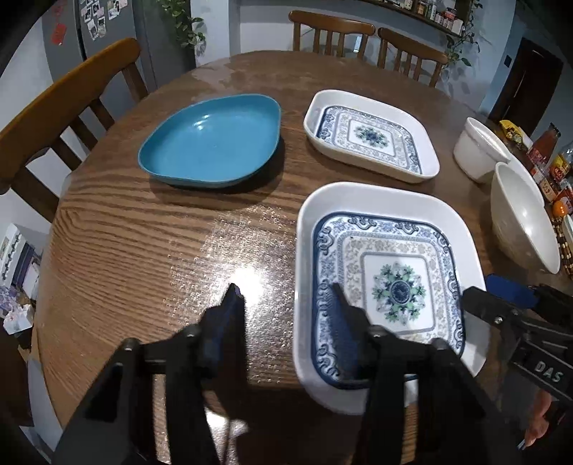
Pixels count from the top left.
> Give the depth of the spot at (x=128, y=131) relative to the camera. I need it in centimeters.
22.1 cm from the camera.
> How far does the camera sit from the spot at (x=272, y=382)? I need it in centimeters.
10.3 cm or so.
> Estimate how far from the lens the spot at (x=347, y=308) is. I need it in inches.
It's 3.7 in away.
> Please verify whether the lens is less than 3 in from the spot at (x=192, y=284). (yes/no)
no
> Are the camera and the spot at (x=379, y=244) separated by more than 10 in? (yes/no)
no
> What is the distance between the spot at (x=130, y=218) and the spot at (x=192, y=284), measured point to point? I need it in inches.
My estimate is 3.4 in.
